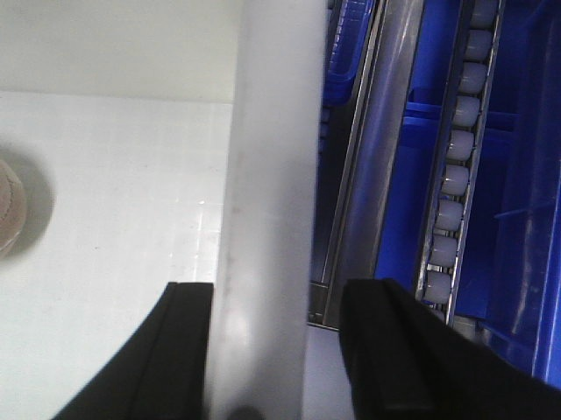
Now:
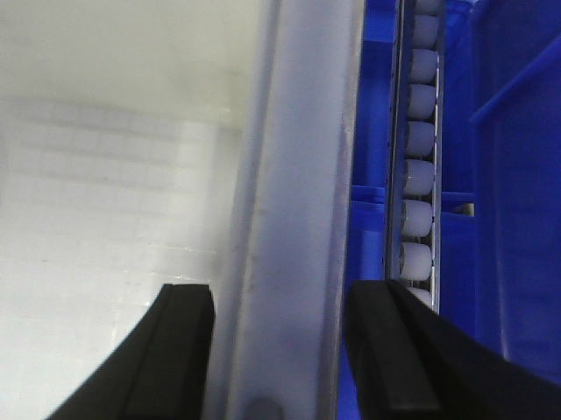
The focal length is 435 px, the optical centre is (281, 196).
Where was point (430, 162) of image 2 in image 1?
[482, 66]
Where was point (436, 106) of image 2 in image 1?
[497, 16]
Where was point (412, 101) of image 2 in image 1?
[473, 13]
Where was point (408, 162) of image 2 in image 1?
[462, 65]
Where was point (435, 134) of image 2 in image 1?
[489, 42]
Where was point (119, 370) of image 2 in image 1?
on the gripper
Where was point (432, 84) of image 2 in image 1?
out of view
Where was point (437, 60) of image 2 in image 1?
out of view
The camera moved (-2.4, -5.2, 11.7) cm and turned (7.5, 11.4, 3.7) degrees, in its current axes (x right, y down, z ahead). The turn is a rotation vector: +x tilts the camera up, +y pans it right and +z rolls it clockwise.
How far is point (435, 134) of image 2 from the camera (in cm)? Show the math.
Same point in image 1: (489, 42)
Lens distortion: small
With the camera's turn undone = (489, 42) rotated by (-7.5, -11.4, -3.7) degrees = (378, 103)
Disparity in x = 378 − 435 = -57 px
Pixels from centre = 378 − 281 = 97 px
Depth = (focal length × move right − pixels from centre × move ahead) ÷ disparity = (435 × (-2.4) − 97 × 11.7) ÷ (-57) = (-1044 − 1134.9) ÷ (-57) = -2178.9 ÷ (-57) = 38.2 cm
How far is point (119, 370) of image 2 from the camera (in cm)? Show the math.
Same point in image 1: it moves with the camera, so can't triangulate
Depth by eye ≈ 7.8 cm
